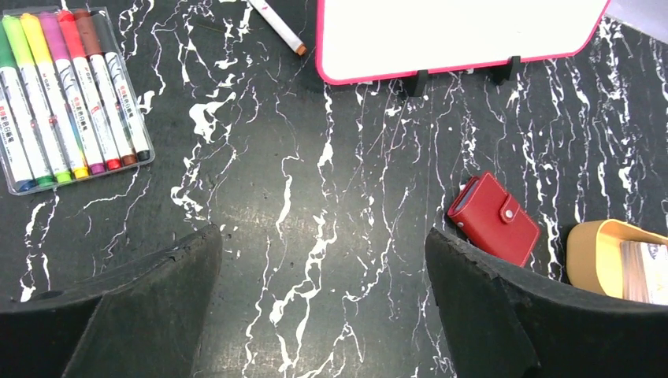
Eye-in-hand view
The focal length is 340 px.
Operator: How much farther from the viewer is the surface at x=260, y=270 than the surface at x=140, y=331? Report lengths in millimetres.
Robot: 230 mm
Operator: Estimate the camera's range to the loose marker @ x=278, y=26. Report lengths in millimetres.
Robot: 359 mm
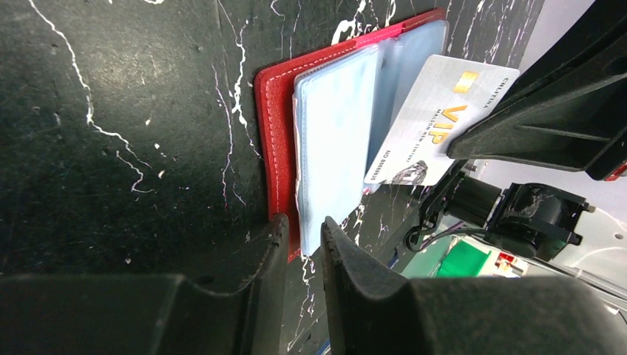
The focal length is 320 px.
Operator: Estimate the camera's range to the surface at x=446, y=205. Report lengths in millimetres.
Robot: 447 mm
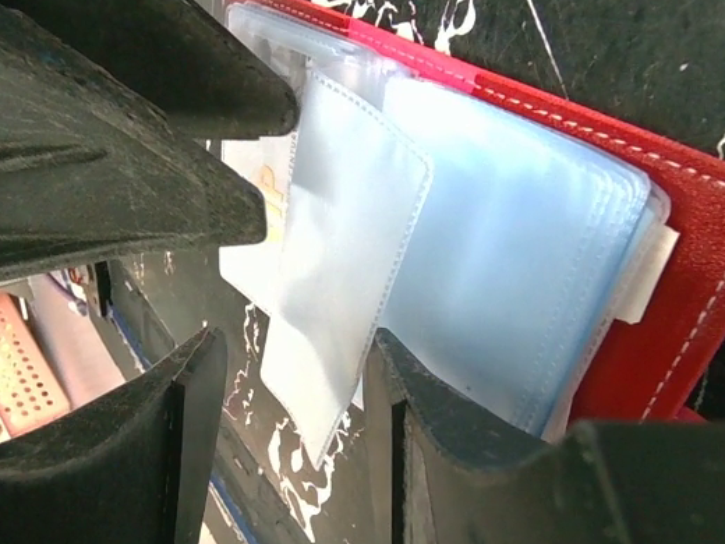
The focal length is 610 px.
Operator: Estimate the camera's range to the surface at x=159, y=419. Report lengths in millimetres.
Robot: 87 mm
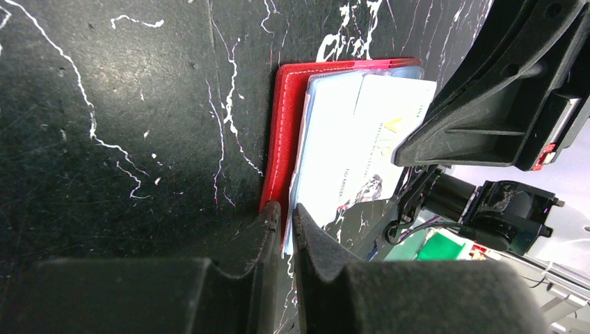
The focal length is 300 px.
Operator: Estimate the camera's range to the worktop @ x=104, y=104. Report lengths in millimetres.
Robot: 75 mm
